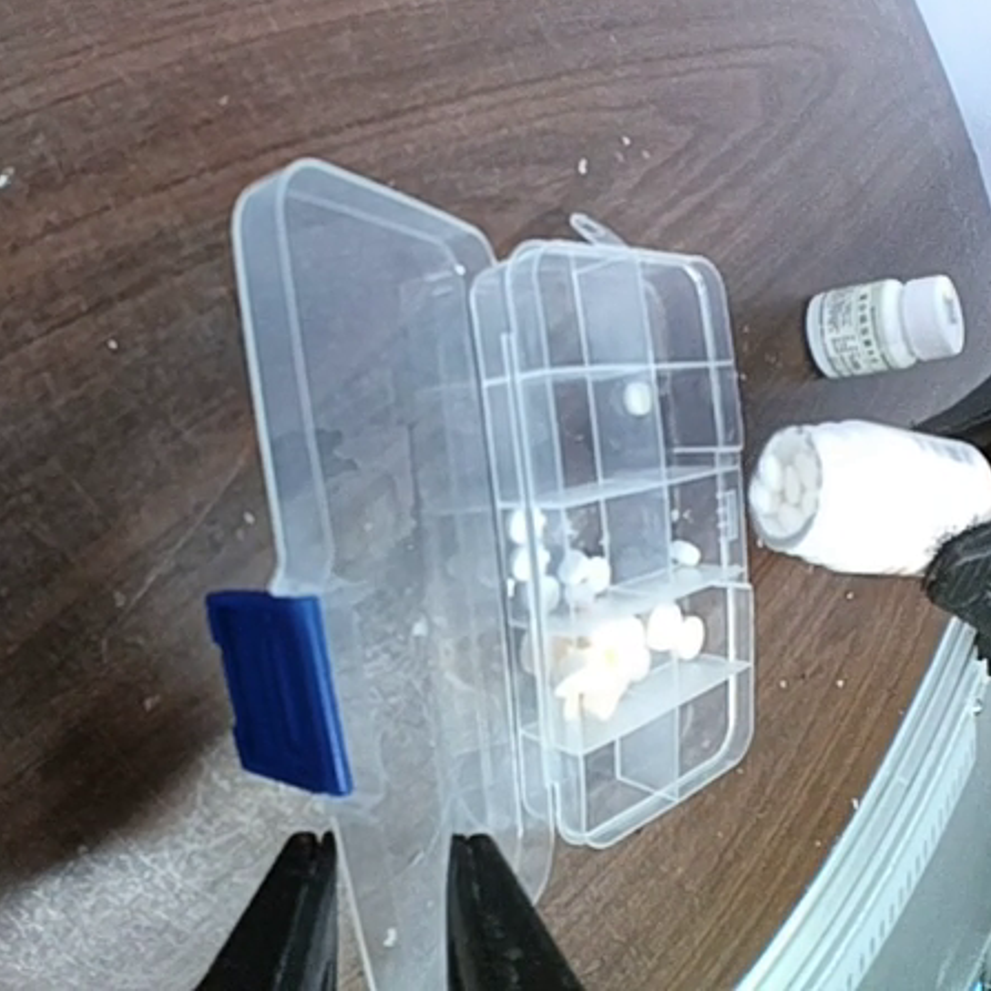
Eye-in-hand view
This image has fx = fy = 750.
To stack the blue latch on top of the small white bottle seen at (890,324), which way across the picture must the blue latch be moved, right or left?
right

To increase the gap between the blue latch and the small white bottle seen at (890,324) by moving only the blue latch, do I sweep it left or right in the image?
left

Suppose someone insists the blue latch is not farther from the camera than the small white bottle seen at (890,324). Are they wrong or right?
right

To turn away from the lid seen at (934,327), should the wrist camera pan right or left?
left

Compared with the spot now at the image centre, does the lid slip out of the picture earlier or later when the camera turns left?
earlier

